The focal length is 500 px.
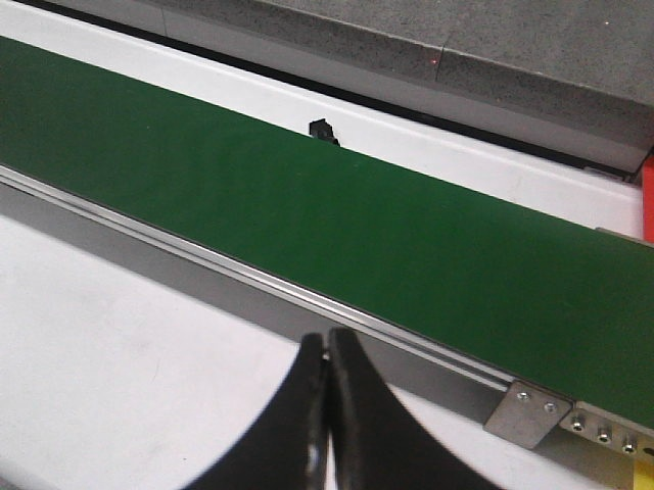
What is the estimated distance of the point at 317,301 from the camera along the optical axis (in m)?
0.326

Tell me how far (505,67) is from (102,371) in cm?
43.6

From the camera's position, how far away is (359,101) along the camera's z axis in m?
0.598

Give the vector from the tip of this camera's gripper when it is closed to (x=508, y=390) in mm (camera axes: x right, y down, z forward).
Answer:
(106, 61, 182)

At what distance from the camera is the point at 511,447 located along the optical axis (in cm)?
33.2

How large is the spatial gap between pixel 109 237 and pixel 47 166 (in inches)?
2.97

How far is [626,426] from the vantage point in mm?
274

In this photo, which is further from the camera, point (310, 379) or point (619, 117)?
point (619, 117)

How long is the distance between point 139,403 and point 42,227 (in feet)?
0.646

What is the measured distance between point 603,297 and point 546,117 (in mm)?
238

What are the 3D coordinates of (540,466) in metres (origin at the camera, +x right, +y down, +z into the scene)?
(0.139, 0.150, 0.326)

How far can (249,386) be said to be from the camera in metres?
0.351

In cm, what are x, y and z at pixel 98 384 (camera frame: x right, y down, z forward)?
(-15.3, 10.3, 34.5)

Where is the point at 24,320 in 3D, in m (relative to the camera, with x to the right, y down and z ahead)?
(-0.222, 0.064, 0.377)

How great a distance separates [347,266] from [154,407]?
15.9 centimetres

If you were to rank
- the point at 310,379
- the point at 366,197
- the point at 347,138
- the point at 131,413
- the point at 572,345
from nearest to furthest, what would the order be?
the point at 310,379 → the point at 572,345 → the point at 131,413 → the point at 366,197 → the point at 347,138

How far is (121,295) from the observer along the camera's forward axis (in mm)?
395

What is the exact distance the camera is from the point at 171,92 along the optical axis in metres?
0.471

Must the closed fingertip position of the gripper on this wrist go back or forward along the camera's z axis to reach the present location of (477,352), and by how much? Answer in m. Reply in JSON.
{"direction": "forward", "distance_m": 0.184}

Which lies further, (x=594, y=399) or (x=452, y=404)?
(x=452, y=404)

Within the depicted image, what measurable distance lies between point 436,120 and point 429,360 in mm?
334

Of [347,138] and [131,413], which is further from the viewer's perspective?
[347,138]

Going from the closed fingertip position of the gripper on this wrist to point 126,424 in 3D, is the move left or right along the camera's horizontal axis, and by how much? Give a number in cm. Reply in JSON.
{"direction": "left", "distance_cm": 13.1}

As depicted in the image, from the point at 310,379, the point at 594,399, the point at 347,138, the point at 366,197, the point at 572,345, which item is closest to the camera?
the point at 310,379

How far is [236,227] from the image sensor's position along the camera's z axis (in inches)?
14.10

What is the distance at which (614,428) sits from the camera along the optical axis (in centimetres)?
27.8

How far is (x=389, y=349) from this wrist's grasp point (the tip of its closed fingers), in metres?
0.250
